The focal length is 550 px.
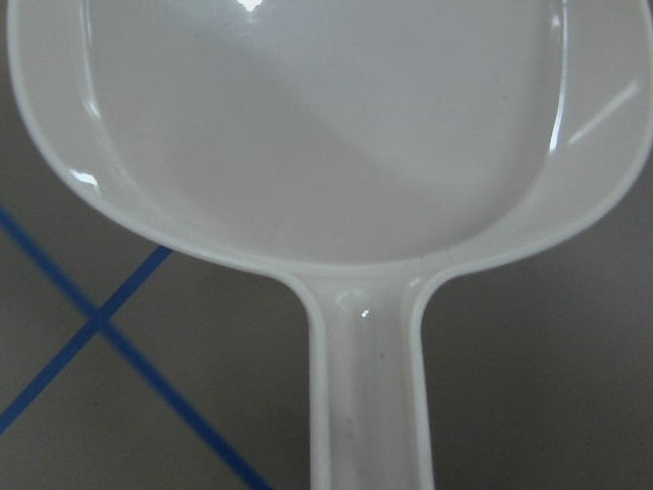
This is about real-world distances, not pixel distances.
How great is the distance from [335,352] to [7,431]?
35.1cm

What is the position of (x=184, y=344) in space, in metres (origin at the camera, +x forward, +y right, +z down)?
(0.396, -0.103, 0.072)

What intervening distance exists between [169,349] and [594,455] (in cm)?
30.8

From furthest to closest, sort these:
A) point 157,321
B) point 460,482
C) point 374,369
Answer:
point 157,321 → point 460,482 → point 374,369

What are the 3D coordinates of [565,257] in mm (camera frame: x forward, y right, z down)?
(383, 169, 9)

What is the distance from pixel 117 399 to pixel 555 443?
311mm

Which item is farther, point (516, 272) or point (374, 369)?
point (516, 272)

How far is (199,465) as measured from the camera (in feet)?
1.27

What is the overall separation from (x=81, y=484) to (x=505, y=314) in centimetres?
32.8

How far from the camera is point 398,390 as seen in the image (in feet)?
0.52

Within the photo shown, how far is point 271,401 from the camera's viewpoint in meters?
0.39

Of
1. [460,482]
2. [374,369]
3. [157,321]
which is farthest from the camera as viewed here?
[157,321]

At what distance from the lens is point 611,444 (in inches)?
14.56

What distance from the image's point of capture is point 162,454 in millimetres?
389

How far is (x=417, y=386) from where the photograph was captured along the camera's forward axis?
156 mm

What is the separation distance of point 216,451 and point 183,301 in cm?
11.0

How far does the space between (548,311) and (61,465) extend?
36.6 centimetres

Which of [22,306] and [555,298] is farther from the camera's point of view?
[22,306]

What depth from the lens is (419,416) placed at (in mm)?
153

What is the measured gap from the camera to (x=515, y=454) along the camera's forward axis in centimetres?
37.3

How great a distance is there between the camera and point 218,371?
0.39 meters

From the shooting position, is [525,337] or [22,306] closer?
[525,337]

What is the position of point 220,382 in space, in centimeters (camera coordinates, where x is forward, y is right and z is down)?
(39.2, -7.6, 9.9)
